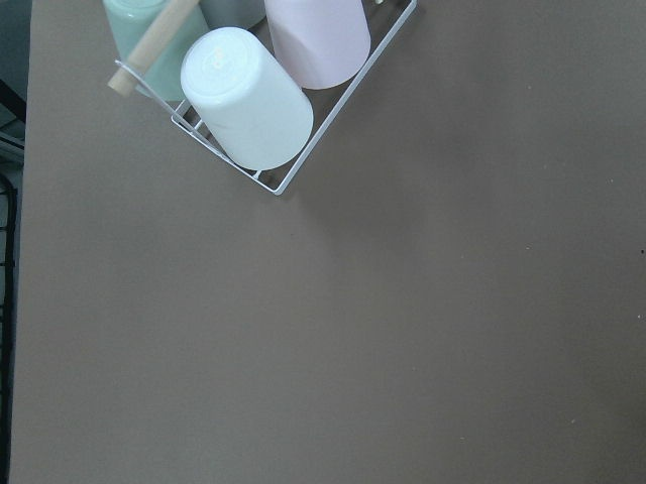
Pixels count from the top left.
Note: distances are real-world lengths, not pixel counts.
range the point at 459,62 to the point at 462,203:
13 centimetres.
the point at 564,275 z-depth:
40 centimetres.
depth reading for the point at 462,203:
42 centimetres.
